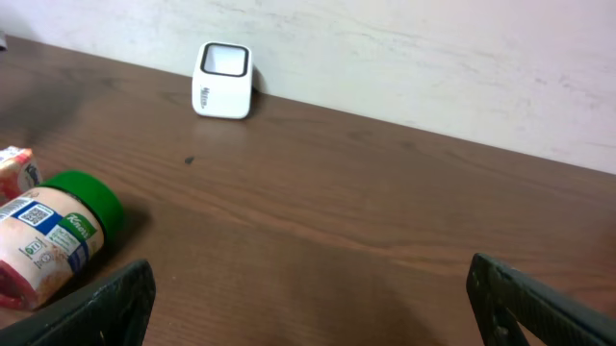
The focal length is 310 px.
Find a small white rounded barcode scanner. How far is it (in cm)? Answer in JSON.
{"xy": [223, 66], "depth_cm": 49.3}
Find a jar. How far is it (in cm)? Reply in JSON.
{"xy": [61, 220], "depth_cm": 21.0}
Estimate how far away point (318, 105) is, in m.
0.594
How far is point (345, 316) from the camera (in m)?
0.250
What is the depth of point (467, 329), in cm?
25.7
